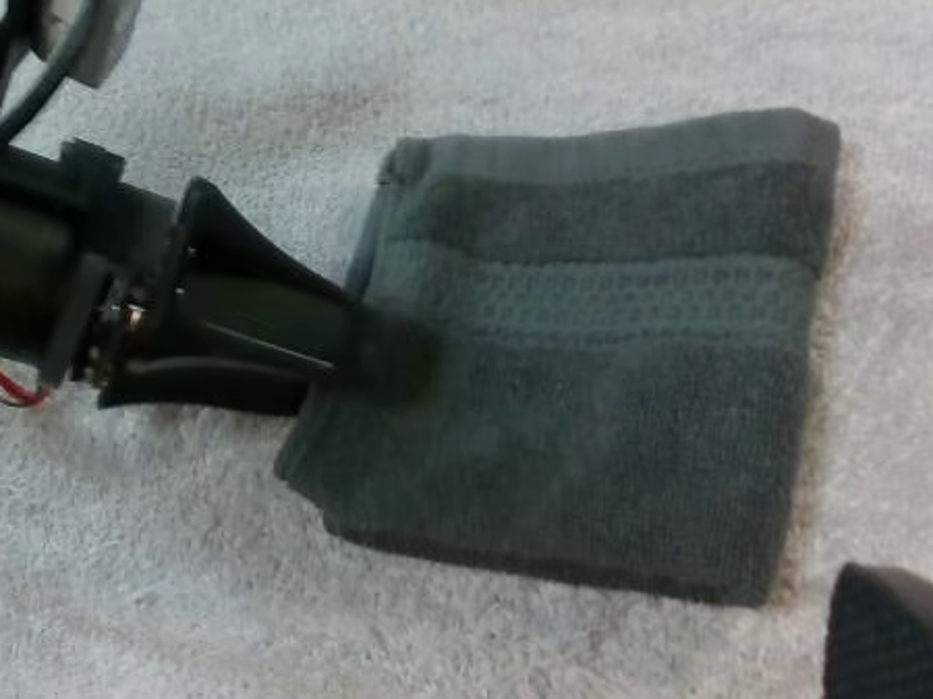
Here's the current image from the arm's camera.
Q1. Planning a pinch grasp on the towel @ column 606, row 378: how wide is it? No need to be exact.
A1. Just about 0.14 metres.

